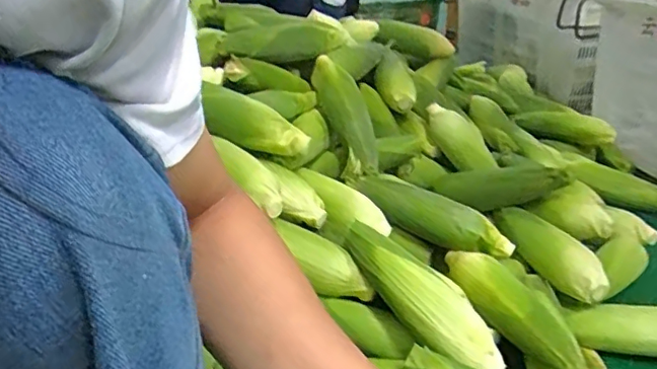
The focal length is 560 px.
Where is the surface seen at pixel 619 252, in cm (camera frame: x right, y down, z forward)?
(47.5, 11.2, 91.9)

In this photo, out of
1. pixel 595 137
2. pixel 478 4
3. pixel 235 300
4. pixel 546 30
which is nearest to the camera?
pixel 235 300

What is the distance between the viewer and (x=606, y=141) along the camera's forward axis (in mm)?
1195

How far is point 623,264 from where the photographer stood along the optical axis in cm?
92.5

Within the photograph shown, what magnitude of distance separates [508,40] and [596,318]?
1128 mm

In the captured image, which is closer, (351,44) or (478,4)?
(351,44)

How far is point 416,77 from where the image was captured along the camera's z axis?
3.592ft

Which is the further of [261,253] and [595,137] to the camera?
[595,137]

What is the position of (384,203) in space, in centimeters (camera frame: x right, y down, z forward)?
(8.2, 2.7, 81.7)

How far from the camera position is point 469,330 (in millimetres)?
608

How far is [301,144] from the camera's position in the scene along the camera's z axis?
771 millimetres

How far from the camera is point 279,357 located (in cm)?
31.3

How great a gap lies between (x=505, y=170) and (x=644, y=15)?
0.559m

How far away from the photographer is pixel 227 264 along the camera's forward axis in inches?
13.13

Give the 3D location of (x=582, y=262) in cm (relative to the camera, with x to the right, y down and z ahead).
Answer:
(32.8, 10.0, 72.8)

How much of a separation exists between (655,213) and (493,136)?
1.065ft

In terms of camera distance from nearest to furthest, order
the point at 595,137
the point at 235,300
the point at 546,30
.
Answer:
the point at 235,300 → the point at 595,137 → the point at 546,30

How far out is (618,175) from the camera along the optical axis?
1.091 metres

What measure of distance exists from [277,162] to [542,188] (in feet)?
1.339

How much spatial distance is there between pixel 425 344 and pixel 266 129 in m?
0.358

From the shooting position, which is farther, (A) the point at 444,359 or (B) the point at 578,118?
(B) the point at 578,118

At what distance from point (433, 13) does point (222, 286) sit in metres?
2.570

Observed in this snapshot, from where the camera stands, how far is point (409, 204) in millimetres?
804
